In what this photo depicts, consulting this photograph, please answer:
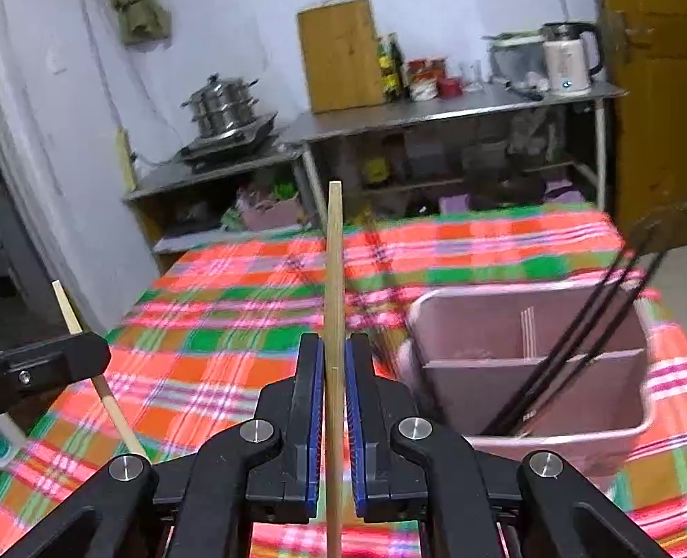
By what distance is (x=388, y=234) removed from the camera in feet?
2.131

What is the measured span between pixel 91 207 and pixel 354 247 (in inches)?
44.21

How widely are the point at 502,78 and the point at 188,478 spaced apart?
5.405ft

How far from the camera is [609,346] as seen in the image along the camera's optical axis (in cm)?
24.2

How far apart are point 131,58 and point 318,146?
907mm

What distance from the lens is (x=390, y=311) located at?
47.5 centimetres

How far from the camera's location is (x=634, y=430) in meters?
0.174

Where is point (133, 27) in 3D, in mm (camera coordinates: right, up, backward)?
(-877, 1038, -1374)

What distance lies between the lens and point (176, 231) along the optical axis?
1.611 meters

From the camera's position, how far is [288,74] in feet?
5.175

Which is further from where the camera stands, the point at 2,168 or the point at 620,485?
the point at 2,168

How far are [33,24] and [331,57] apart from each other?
114.1 cm

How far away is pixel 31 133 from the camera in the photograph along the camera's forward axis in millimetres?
1024

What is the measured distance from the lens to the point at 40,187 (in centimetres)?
109.1

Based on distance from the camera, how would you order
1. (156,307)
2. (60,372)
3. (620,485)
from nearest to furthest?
(60,372)
(620,485)
(156,307)

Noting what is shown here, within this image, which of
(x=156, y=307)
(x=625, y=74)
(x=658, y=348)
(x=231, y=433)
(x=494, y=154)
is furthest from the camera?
(x=494, y=154)

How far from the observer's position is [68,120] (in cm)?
114.2

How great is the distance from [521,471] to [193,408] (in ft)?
1.347

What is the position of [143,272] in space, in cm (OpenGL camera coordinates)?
(-79.5, 1.6, -155.3)

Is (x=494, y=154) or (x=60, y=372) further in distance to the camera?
(x=494, y=154)

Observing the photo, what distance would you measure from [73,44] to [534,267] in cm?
157.5

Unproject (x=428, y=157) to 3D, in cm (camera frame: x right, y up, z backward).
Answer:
(33.3, 46.9, -157.3)

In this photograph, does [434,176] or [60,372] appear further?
[434,176]
